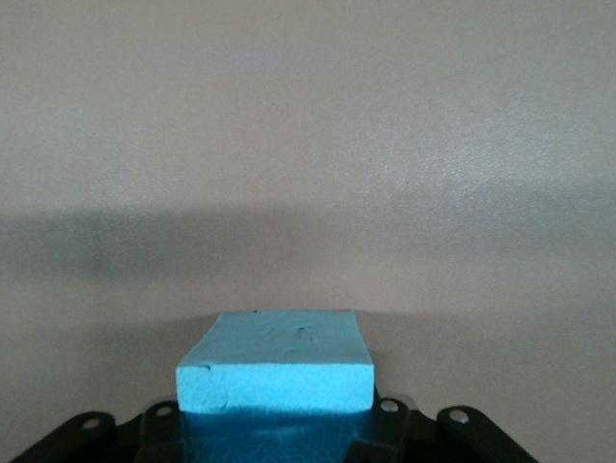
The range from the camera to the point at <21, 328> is 16.9 cm.
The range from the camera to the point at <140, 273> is 16.6 cm.
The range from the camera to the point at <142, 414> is 11.3 cm.
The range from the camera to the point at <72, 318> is 16.8 cm.
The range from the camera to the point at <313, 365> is 11.0 cm.
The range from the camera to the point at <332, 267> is 16.4 cm.
